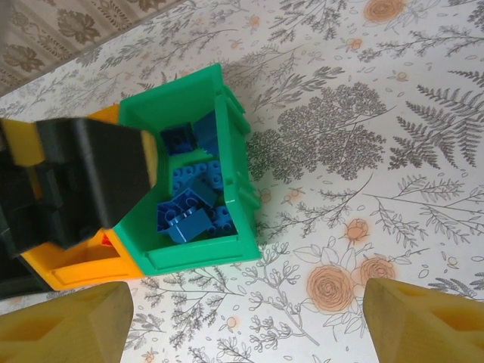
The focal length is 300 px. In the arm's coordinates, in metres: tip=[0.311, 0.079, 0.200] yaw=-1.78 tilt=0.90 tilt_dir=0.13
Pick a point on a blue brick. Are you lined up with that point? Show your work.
Blue brick: at (178, 139)
Spot straight below the gripper: (328, 298)
Error right in the image ≈ -0.142 m
Error up in the image ≈ 0.170 m
Image right, in the arm's axes = (cos(yaw), sin(yaw)) = (cos(-1.78), sin(-1.78)) = (-0.208, -0.978)
Image up, in the arm's axes = (-sin(yaw), cos(yaw)) = (0.978, -0.208)
Move = error right × image right + error up × image up = -0.142 × (-0.208, -0.978) + 0.170 × (0.978, -0.208) = (0.196, 0.104) m
Goal = tip + move = (0.311, 0.079) + (0.196, 0.104) = (0.507, 0.183) m
Distance to move = √(0.196² + 0.104²) = 0.222 m
Lined up (within 0.02 m)? 0.222 ≥ 0.02, so no
